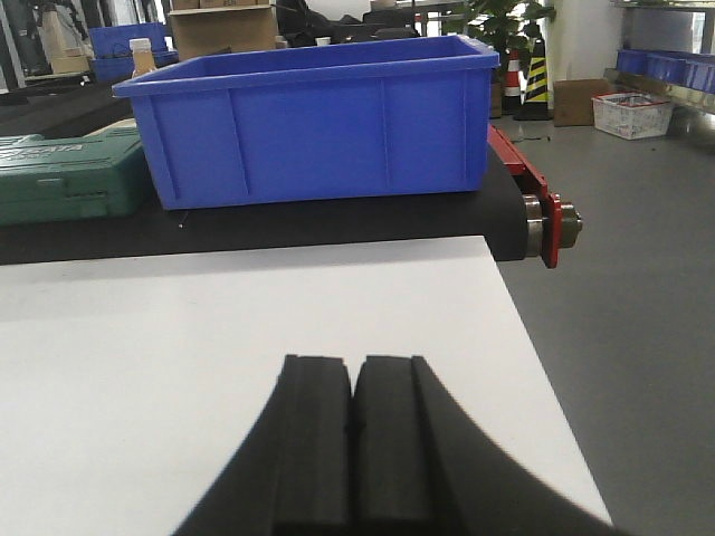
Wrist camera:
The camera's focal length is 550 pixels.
How long would a straight line from the spot at (687, 496) to the white table at (169, 325) be, in cm? Reply in plain English.
The spot at (687, 496) and the white table at (169, 325) sit about 115.0 centimeters from each other.
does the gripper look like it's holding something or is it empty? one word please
empty
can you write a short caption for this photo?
A dark gripper hovers over an empty white surface, with a blue bin on a black conveyor behind it.
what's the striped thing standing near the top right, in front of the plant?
It's a black and yellow striped safety cone.
